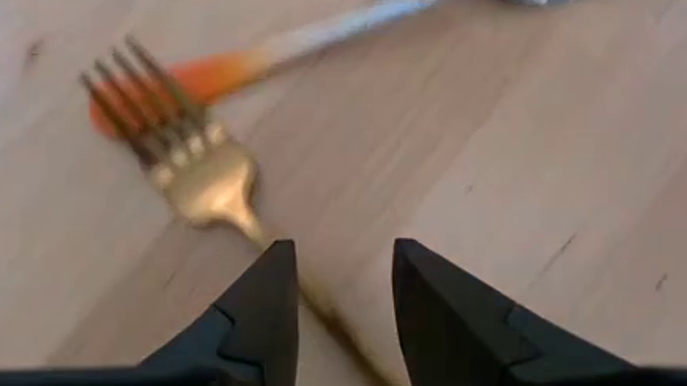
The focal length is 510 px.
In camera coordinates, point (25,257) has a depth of 12.9 centimeters.
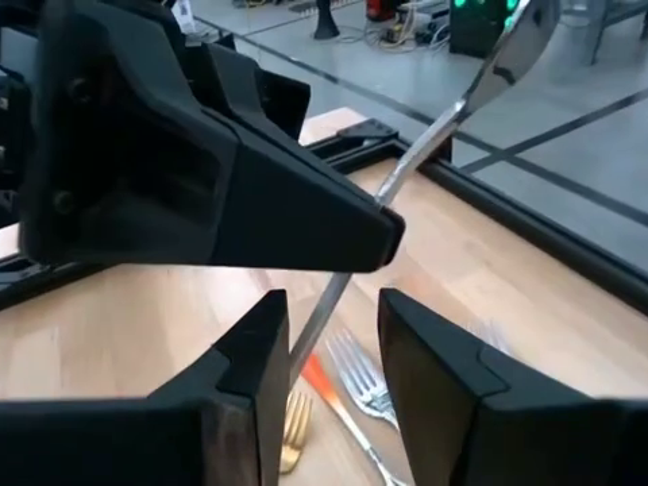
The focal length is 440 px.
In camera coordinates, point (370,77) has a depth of 334.2 centimeters.
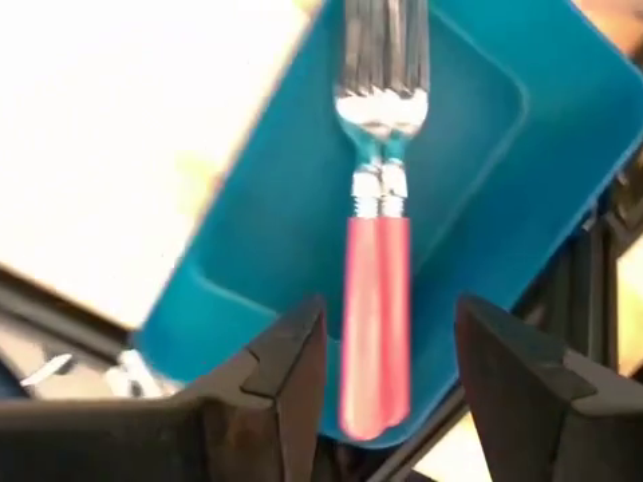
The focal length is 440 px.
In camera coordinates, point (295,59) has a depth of 19.1 centimeters.
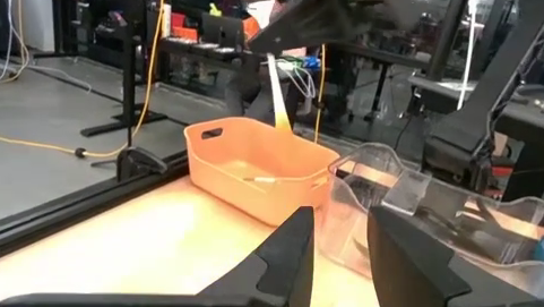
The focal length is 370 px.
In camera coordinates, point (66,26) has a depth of 450.0 centimeters.
